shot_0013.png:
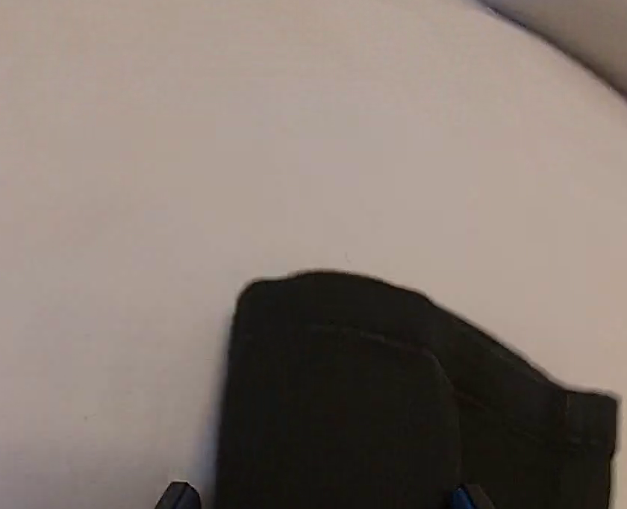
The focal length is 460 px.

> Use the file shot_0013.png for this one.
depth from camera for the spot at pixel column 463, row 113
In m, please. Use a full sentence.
The spot at pixel column 463, row 113 has a depth from the camera of 0.343m.
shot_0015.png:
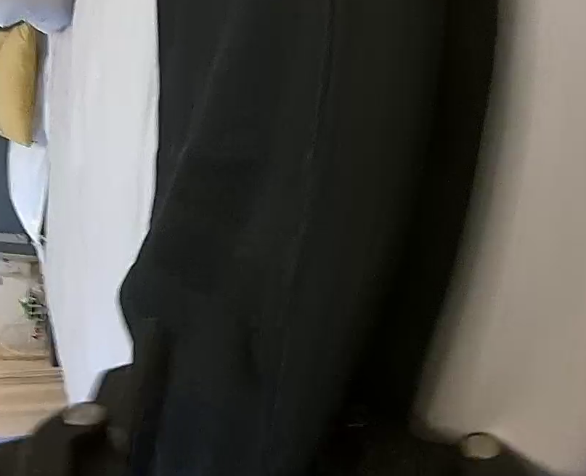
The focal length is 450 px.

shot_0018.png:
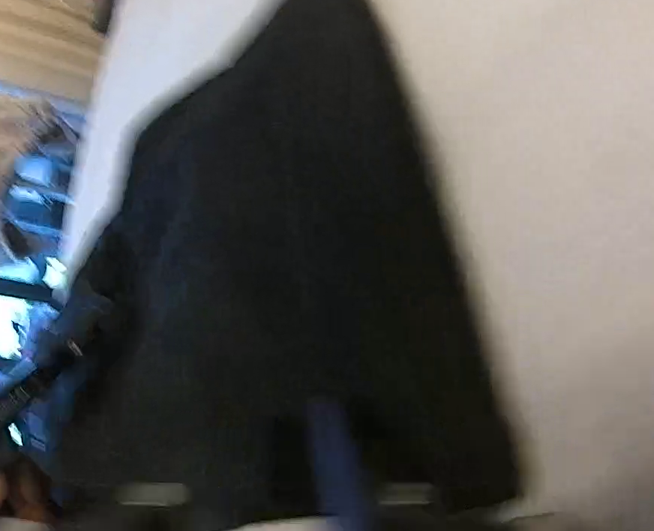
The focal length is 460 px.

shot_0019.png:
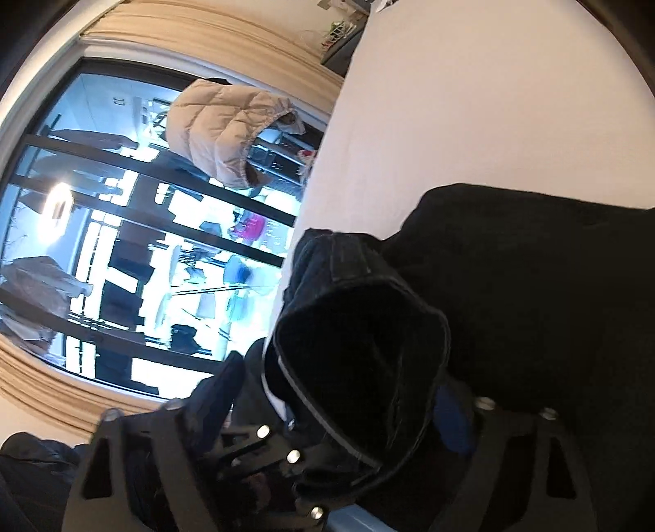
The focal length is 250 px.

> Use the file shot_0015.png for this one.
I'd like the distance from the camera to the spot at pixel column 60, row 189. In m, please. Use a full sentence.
The camera is separated from the spot at pixel column 60, row 189 by 0.892m.
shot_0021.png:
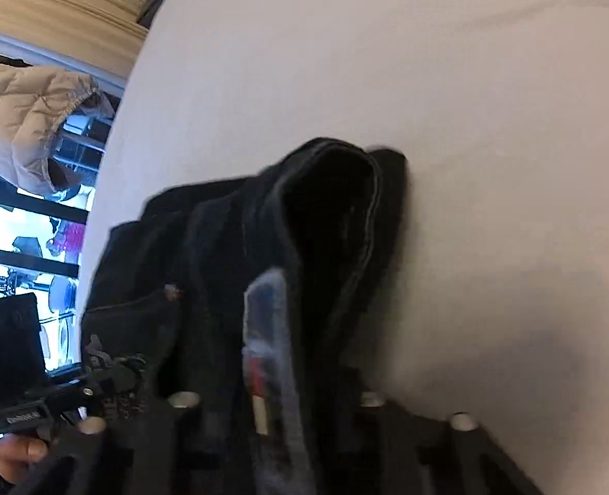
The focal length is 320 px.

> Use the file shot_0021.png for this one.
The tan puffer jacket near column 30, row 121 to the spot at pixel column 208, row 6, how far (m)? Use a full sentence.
The distance of the tan puffer jacket near column 30, row 121 from the spot at pixel column 208, row 6 is about 0.913m.
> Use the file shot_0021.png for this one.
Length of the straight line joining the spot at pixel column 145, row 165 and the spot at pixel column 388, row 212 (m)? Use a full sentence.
The spot at pixel column 388, row 212 lies at a distance from the spot at pixel column 145, row 165 of about 0.304m.
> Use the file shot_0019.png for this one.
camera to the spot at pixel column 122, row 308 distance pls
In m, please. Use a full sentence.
The depth of the spot at pixel column 122, row 308 is 1.801m.
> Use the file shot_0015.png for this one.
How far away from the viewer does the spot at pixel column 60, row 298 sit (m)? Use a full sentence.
Measured from the camera, the spot at pixel column 60, row 298 is 0.933m away.
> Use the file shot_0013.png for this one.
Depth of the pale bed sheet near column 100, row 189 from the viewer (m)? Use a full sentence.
The photo places the pale bed sheet near column 100, row 189 at a depth of 0.190m.
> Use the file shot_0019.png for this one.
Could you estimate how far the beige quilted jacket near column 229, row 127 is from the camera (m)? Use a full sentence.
The beige quilted jacket near column 229, row 127 has a depth from the camera of 0.892m.
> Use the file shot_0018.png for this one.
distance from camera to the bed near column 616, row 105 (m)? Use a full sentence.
Along the camera's viewing axis, the bed near column 616, row 105 is 0.090m out.
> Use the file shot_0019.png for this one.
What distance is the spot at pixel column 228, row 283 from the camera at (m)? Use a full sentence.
The z-distance from the camera to the spot at pixel column 228, row 283 is 2.475m.
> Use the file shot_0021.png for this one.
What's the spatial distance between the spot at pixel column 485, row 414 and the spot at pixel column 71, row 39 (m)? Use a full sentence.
As the crow flies, the spot at pixel column 485, row 414 to the spot at pixel column 71, row 39 is 1.873m.
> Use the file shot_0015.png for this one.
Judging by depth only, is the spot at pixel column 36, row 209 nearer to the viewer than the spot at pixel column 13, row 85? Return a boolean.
false
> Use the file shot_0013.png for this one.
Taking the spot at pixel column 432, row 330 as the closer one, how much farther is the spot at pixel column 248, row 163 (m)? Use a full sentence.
The spot at pixel column 248, row 163 sits deeper in the scene than the spot at pixel column 432, row 330, by 0.072m.
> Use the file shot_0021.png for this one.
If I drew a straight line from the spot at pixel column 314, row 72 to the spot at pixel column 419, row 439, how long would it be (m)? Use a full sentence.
As the crow flies, the spot at pixel column 314, row 72 to the spot at pixel column 419, row 439 is 0.195m.
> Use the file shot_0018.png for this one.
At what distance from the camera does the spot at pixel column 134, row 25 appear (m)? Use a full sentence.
The spot at pixel column 134, row 25 lies at roughly 0.623m from the camera.
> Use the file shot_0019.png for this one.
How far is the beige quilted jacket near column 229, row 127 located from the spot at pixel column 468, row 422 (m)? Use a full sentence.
The vector from the beige quilted jacket near column 229, row 127 to the spot at pixel column 468, row 422 has a length of 1.209m.
